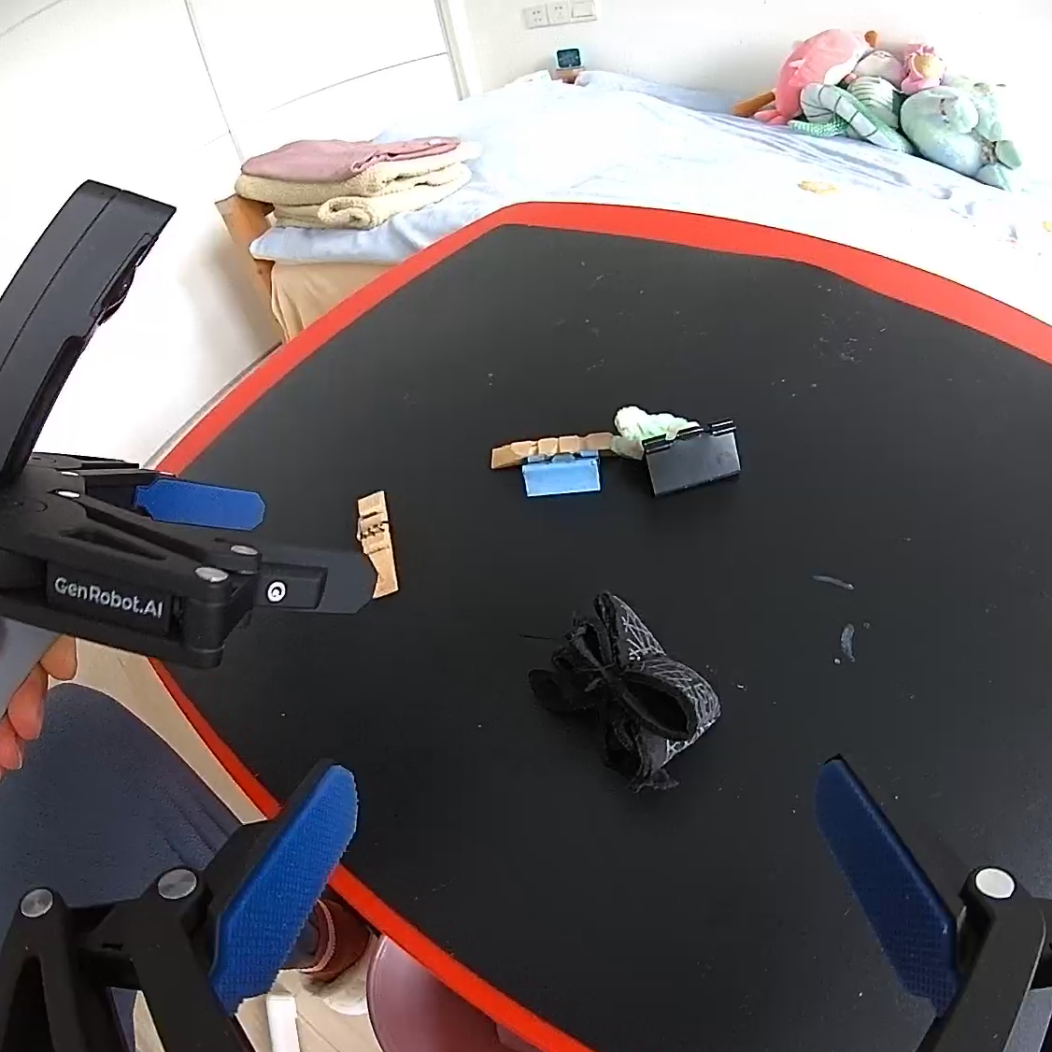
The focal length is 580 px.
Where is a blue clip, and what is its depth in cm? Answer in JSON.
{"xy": [563, 474], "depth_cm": 23.7}
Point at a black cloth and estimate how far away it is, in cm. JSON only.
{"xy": [610, 668], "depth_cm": 15.9}
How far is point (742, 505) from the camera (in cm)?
22.7
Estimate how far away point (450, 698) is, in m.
0.197
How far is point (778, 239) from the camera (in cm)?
37.1
